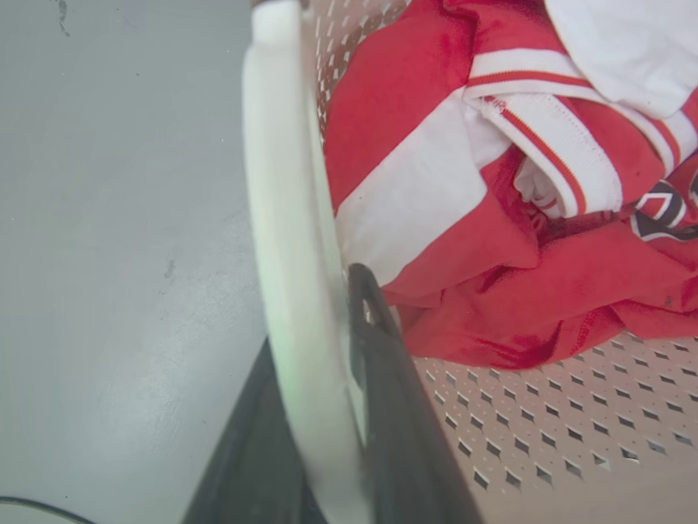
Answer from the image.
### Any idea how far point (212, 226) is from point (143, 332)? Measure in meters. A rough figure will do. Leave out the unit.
0.13

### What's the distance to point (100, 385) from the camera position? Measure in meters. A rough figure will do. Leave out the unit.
0.38

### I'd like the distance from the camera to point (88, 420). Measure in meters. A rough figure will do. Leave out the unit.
0.37

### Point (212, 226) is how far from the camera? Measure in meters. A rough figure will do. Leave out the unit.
0.36

